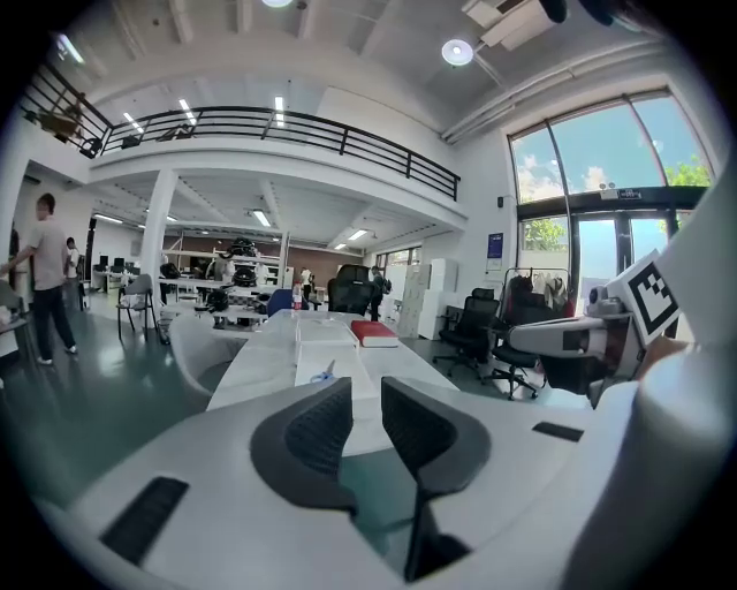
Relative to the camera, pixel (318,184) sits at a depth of 2279 millimeters.
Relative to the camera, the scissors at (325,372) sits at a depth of 454 millimeters.
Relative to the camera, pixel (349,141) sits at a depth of 2400 millimeters.
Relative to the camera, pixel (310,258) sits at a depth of 4988 millimeters.
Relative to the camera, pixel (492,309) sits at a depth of 2142 millimeters.
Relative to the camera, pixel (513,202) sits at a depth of 2354 millimeters.
